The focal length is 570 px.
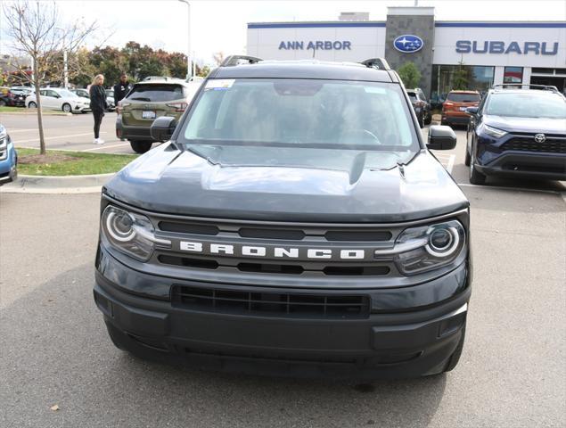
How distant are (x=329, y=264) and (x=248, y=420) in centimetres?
95

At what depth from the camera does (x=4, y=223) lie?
686 centimetres

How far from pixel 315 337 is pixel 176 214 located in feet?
2.78

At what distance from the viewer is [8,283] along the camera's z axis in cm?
479

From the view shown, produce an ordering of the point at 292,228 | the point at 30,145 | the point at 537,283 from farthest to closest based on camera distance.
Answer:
1. the point at 30,145
2. the point at 537,283
3. the point at 292,228

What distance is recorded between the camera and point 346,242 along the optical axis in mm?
2545

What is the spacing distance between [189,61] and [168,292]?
1270 inches

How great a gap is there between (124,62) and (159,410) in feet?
231

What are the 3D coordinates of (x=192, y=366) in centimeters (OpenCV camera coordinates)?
(-44, 74, 277)

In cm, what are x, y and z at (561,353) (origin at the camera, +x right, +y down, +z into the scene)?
(182, 92, 372)

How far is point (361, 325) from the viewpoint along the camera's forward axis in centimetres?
248

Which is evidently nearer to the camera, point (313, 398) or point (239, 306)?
point (239, 306)

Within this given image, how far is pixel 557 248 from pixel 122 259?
532cm

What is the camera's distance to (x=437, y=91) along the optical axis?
128 ft

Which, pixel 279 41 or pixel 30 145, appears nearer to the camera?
pixel 30 145

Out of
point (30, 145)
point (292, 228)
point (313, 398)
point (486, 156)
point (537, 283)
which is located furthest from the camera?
point (30, 145)

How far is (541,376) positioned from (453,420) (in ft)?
2.76

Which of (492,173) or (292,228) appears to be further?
(492,173)

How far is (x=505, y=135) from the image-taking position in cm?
941

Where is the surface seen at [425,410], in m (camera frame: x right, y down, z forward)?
(0.75, 1.03, 2.98)

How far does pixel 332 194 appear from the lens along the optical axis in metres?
2.69

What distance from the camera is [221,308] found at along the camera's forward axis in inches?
101

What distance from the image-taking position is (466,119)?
24.9m
